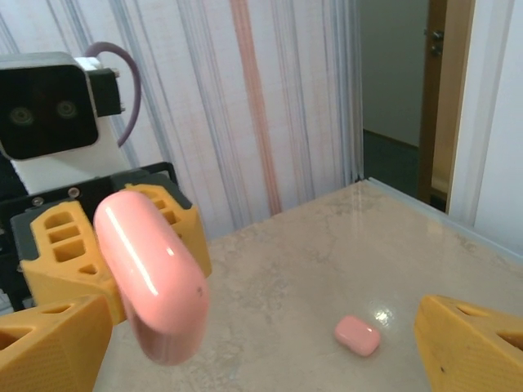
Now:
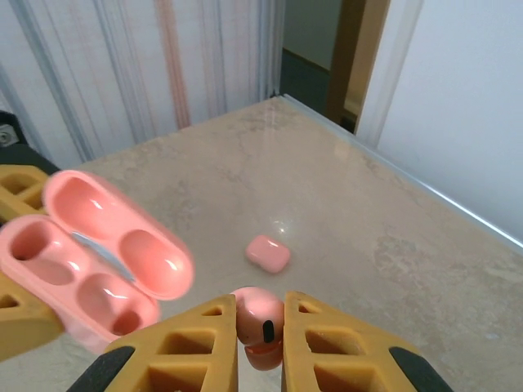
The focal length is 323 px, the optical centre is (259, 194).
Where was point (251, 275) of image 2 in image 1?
[341, 357]
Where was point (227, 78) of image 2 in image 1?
[314, 168]
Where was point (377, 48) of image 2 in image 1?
[458, 129]
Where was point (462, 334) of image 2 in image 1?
out of view
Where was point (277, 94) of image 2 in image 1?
[362, 178]
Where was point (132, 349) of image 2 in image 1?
on the gripper
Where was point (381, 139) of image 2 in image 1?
[478, 216]
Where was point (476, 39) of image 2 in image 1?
out of view
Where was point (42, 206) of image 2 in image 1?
hidden
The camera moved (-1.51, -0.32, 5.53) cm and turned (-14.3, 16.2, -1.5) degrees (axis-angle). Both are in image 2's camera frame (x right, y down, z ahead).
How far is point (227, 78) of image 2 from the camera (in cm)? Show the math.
In image 1: (314, 168)
Lens distortion: small
Corrected for the turn = (314, 168) rotated by (14.3, -16.2, 1.5) degrees = (224, 84)
Shift in y = 84 - 78 = 6 px, too small to triangulate
Estimated depth: about 78.1 cm
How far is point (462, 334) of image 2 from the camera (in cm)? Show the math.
In image 1: out of view, so can't triangulate
Estimated depth: about 38.7 cm
